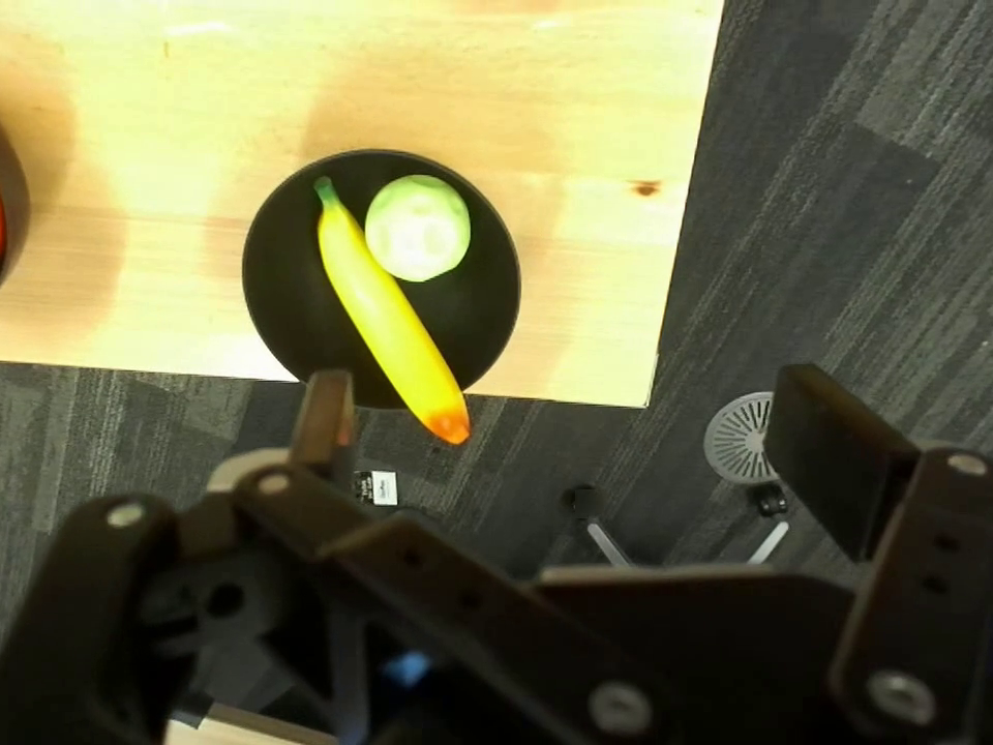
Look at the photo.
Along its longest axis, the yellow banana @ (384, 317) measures 0.17 m.
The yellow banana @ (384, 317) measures 0.04 m across.
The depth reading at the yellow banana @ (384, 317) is 0.49 m.
